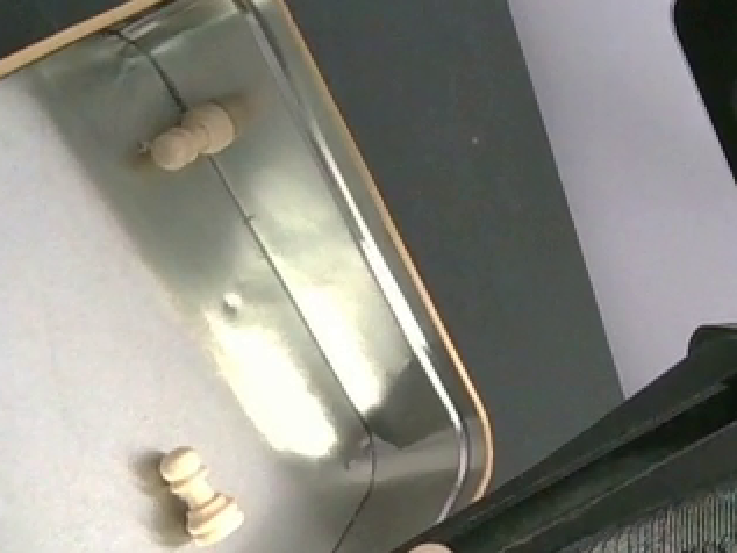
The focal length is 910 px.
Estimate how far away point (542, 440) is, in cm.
50.4
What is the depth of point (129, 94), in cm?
26.6
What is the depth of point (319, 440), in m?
0.323
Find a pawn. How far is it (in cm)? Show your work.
Position in the image: (212, 519)
Edges: (165, 459), (225, 535)
Size in the image = sqrt((225 - 165)^2 + (535 - 459)^2) = 97 px
Real size: about 2.8 cm
Distance from the camera = focal length * real size / size in the image = 910 * 2.8 / 97 = 26.3 cm
